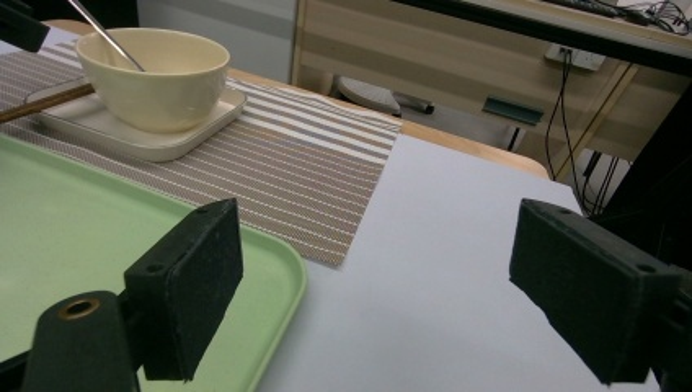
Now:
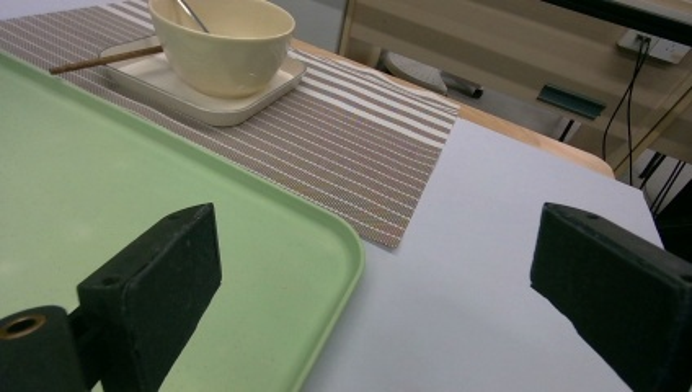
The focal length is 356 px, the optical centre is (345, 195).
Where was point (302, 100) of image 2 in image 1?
[245, 129]
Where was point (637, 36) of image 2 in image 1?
[560, 49]
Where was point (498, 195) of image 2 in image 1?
[439, 203]
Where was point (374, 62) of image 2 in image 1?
[327, 88]
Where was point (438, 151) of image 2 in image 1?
[380, 167]
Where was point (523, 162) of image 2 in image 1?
[462, 170]
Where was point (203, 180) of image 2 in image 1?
[140, 217]
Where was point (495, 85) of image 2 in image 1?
[444, 101]
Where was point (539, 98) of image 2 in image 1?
[484, 110]
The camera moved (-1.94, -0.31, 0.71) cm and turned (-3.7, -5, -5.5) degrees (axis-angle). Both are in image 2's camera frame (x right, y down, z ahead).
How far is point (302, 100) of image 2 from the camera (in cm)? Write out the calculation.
Match in image 1: (245, 129)
Lens distortion: small
Corrected for the turn = (245, 129) rotated by (3.7, 5, 5.5) degrees = (284, 99)
Parallax in x = 284 − 302 = -18 px
Pixels from centre = 284 − 345 = -61 px
Depth = (focal length × move right − pixels from centre × move ahead) / parallax = (356 × (-1.94) − (-61) × 0.71) / (-18) = (-690.64 − (-43.31)) / (-18) = -647.33 / (-18) = 36.0 cm
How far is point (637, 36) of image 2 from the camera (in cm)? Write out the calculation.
Match in image 1: (560, 49)
Lens distortion: small
Corrected for the turn = (560, 49) rotated by (3.7, 5, 5.5) degrees = (628, 36)
Parallax in x = 628 − 637 = -9 px, too small to triangulate
Depth by eye ≈ 104.7 cm
